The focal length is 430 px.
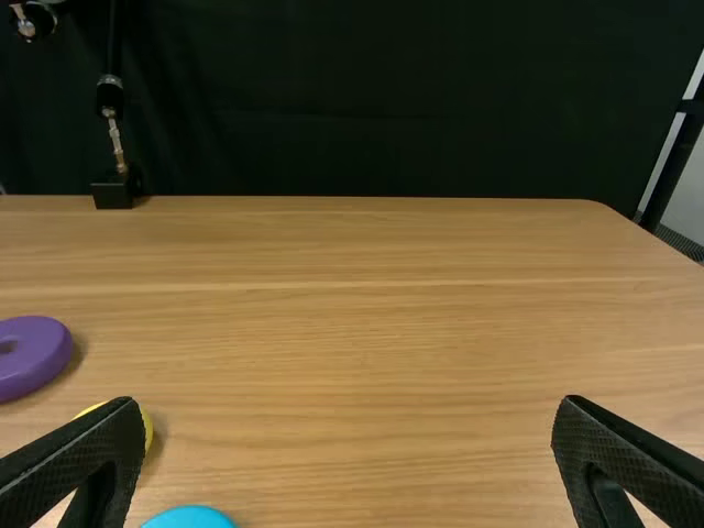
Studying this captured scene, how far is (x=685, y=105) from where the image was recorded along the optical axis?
28.08 inches

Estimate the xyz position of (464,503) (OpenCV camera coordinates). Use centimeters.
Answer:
(6.7, 13.4, 23.8)

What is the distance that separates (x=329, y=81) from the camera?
645mm

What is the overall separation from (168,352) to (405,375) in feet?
0.600

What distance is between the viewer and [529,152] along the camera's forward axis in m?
0.728

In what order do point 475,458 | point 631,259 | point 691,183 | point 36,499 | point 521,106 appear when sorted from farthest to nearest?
point 691,183 → point 521,106 → point 631,259 → point 475,458 → point 36,499

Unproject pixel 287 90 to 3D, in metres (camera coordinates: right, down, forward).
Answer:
(-0.087, -0.267, 0.648)

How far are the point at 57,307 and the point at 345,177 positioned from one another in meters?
0.474

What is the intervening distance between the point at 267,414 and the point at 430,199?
435 mm

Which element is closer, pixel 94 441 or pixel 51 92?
pixel 94 441

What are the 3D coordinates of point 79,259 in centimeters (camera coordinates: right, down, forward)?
(-27.8, -0.7, 44.3)

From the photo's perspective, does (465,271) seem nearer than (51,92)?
Yes

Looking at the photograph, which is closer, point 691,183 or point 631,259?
point 631,259

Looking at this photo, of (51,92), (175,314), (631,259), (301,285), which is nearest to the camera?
(175,314)

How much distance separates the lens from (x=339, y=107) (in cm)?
66.6

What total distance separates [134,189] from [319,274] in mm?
312

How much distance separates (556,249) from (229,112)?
1.661ft

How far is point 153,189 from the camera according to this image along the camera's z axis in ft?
2.337

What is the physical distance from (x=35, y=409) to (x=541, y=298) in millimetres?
427

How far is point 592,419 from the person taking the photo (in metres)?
0.079

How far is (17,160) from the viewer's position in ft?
2.140

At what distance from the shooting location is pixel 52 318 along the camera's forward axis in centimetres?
32.8

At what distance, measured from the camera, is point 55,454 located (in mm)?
69
